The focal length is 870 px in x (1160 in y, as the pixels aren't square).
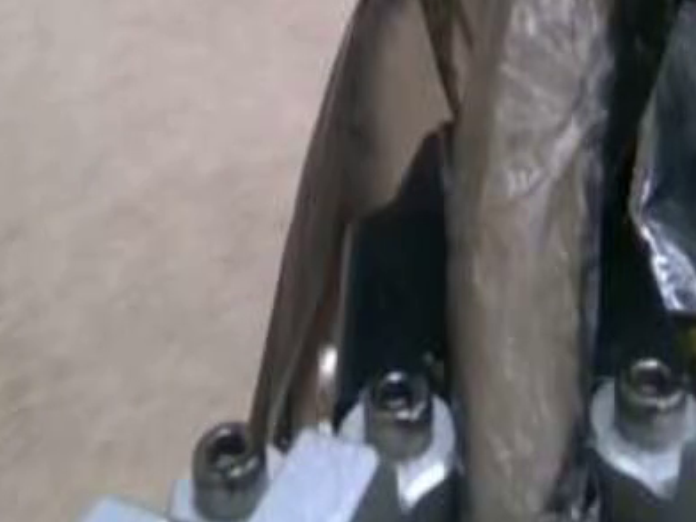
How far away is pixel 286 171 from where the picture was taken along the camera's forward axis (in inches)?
23.53

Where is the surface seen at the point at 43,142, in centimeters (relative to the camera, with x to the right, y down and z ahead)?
(-21.8, -6.5, 64.1)

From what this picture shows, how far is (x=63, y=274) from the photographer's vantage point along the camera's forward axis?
568 mm

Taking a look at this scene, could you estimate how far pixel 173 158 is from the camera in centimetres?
61.8

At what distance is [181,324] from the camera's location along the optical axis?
20.99 inches

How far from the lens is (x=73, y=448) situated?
0.492 m

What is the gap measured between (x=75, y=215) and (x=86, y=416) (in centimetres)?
13.4

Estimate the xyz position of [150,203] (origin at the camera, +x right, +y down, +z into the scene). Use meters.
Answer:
(-0.131, -0.030, 0.596)

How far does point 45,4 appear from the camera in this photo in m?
0.745

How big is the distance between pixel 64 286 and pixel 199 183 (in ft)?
0.328

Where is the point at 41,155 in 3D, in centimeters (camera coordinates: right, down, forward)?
(-21.6, -5.7, 63.4)

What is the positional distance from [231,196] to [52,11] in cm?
25.6

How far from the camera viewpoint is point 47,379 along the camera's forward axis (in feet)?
1.706

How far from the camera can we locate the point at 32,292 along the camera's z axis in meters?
0.560

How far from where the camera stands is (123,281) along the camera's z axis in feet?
1.831
